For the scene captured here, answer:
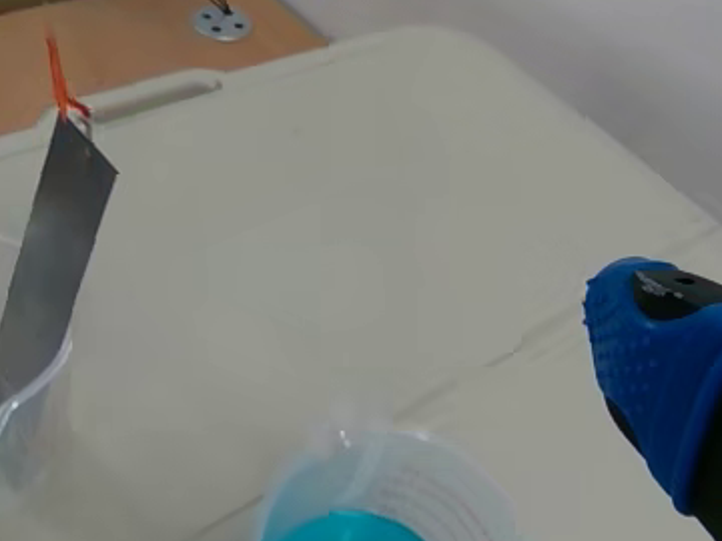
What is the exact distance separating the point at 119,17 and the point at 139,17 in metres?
0.023

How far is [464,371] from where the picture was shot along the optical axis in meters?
0.403

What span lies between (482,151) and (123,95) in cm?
23.9

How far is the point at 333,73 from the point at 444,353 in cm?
23.8

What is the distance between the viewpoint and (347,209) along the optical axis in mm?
465

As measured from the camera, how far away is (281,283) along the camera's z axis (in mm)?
420

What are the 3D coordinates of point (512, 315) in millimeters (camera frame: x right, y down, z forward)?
(83, 25, 434)

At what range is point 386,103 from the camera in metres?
0.539

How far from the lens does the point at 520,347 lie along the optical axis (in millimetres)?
420

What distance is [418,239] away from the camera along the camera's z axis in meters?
0.460

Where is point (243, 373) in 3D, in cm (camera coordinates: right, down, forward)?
(-5.7, 5.0, 37.9)

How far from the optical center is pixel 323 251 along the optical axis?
441 mm

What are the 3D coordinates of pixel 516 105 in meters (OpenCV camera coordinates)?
(0.112, -0.119, 0.568)

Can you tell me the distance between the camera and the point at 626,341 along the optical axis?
10.3cm

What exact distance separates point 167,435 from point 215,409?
0.083ft

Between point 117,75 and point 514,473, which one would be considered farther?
point 117,75

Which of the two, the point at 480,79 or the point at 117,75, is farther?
the point at 117,75

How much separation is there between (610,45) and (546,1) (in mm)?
74

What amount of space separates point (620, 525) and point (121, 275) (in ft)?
0.894

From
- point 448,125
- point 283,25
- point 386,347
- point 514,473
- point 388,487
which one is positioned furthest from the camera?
point 283,25

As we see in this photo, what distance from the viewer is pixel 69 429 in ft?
1.128

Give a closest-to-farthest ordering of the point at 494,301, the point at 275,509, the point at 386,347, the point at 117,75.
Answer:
the point at 275,509
the point at 386,347
the point at 494,301
the point at 117,75

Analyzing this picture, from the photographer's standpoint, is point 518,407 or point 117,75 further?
point 117,75
